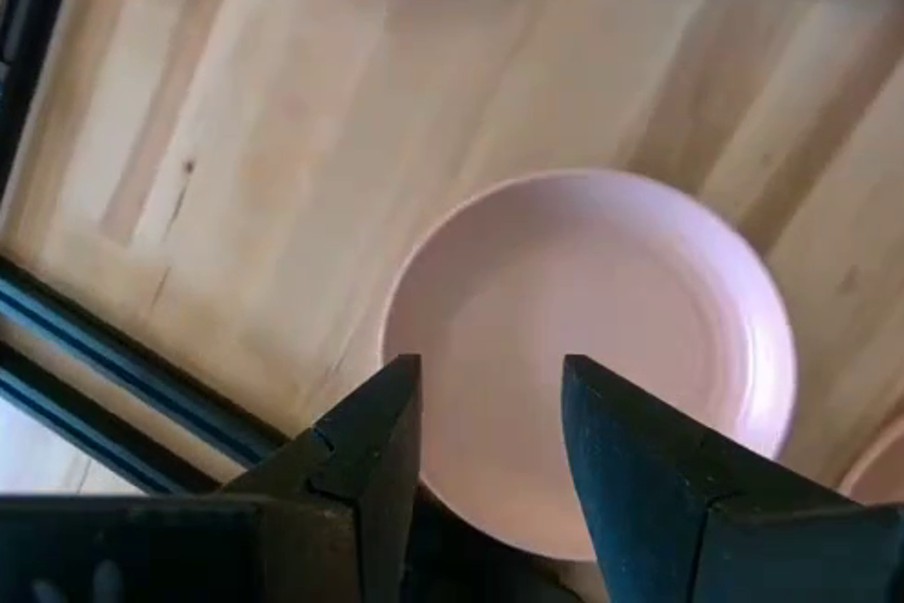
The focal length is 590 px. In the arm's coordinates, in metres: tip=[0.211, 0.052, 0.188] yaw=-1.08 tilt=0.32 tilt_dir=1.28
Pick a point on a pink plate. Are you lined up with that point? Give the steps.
Pink plate: pixel (581, 264)
Where the gripper would land: (557, 269)
Gap right in the picture ≈ 0.012 m
Gap up in the picture ≈ 0.003 m
Picture right, in the arm's axes = (cos(yaw), sin(yaw)) = (cos(-1.08), sin(-1.08)) = (0.471, -0.882)
Picture up, in the arm's axes = (-sin(yaw), cos(yaw)) = (0.882, 0.471)
Move = gap right × picture right + gap up × picture up = 0.012 × (0.471, -0.882) + 0.003 × (0.882, 0.471) = (0.008, -0.009) m
Goal = tip + move = (0.211, 0.052) + (0.008, -0.009) = (0.219, 0.043) m
Length of the move = √(0.008² + (-0.009)²) = 0.012 m
Lined up (within 0.02 m)? 0.012 < 0.02, so yes
